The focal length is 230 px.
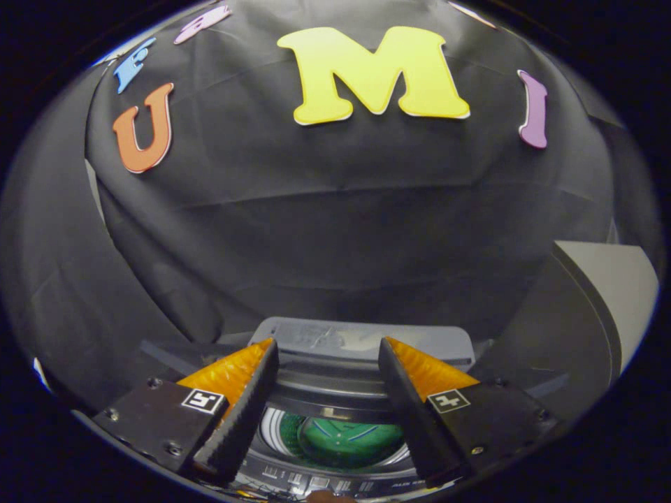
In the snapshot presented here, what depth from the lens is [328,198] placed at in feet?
1.640

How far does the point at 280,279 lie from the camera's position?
67.3cm

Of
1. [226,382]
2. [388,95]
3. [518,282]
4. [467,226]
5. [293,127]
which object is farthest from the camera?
[518,282]

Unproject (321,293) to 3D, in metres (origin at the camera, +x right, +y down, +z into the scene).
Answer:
(-0.042, 0.149, 0.682)

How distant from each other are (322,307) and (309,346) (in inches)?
17.52

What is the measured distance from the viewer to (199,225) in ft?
1.926

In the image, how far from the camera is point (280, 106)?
37.6cm

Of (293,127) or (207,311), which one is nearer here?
(293,127)

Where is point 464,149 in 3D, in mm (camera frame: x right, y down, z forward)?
(282, -257, 381)

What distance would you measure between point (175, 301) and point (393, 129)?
1.065 m

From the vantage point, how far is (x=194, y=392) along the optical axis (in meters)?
0.061

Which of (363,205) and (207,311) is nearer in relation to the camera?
(363,205)

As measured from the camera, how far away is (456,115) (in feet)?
1.083

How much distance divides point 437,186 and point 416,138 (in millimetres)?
131

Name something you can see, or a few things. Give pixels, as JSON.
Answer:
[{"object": "washing machine", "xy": [361, 339]}, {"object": "green garment", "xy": [343, 440]}]

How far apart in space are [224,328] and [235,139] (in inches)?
35.71

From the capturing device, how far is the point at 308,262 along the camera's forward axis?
0.617 m

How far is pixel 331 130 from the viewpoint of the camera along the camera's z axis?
40.3cm
